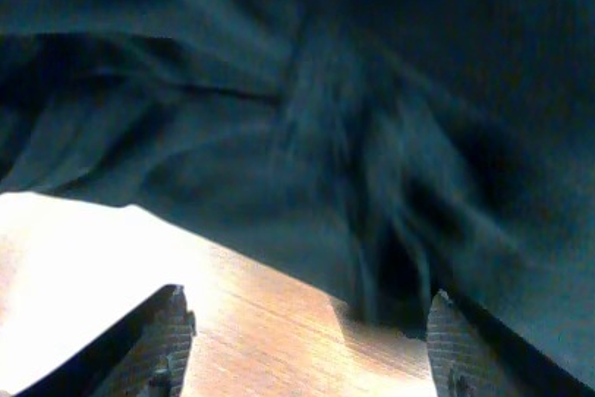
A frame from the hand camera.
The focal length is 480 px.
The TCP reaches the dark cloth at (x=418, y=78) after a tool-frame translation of four centimetres to the right, two centimetres up and nine centimetres forward.
